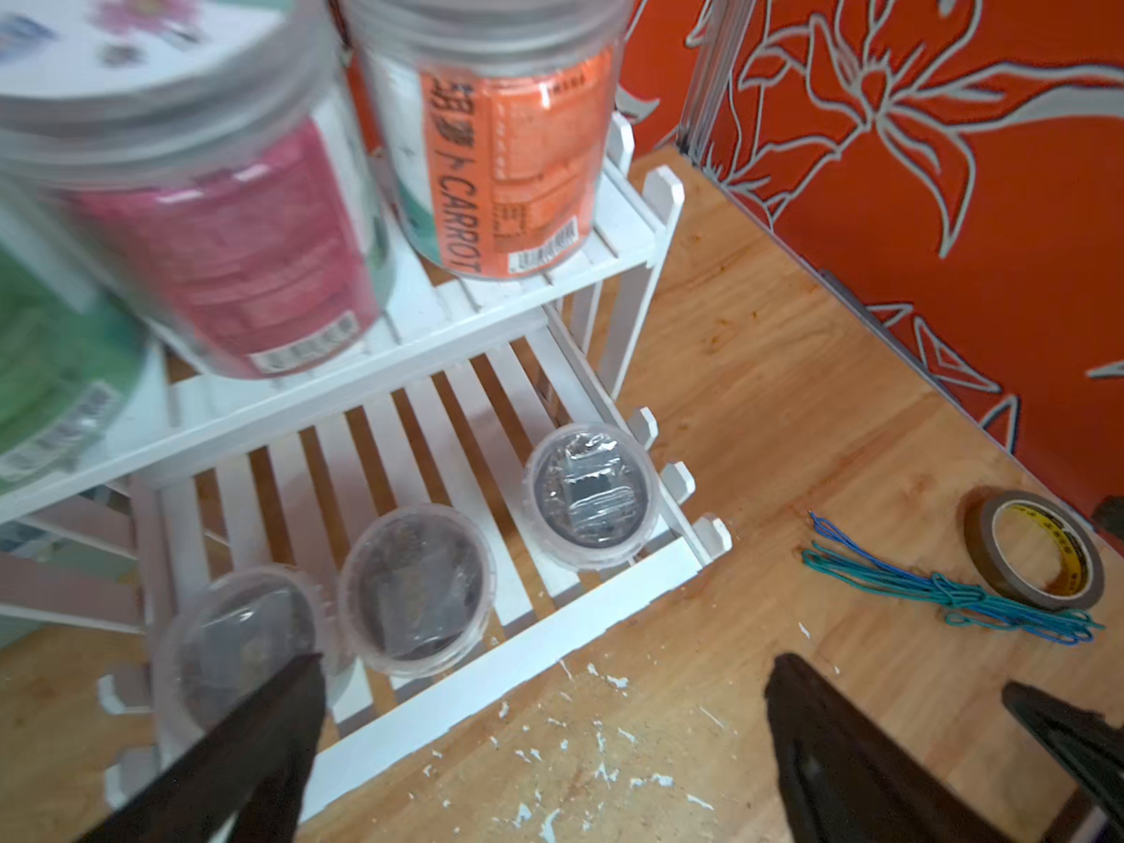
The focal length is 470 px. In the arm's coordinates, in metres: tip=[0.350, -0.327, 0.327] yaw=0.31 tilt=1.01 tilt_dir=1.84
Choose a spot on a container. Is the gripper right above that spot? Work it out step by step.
Container: at (492, 80)
Where the gripper would land: (516, 698)
Error right in the picture ≈ -0.014 m
Error up in the picture ≈ 0.125 m
Picture right, in the arm's axes = (cos(yaw), sin(yaw)) = (cos(0.31), sin(0.31)) = (0.952, 0.305)
Picture up, in the arm's axes = (-sin(yaw), cos(yaw)) = (-0.305, 0.952)
Move = error right * picture right + error up * picture up = -0.014 * (0.952, 0.305) + 0.125 * (-0.305, 0.952) = (-0.051, 0.115) m
New position = tip + move = (0.350, -0.327) + (-0.051, 0.115) = (0.299, -0.212) m
Distance to move = sqrt((-0.051)^2 + 0.115^2) = 0.126 m
Lined up (within 0.02 m)? 0.126 >= 0.02, so no
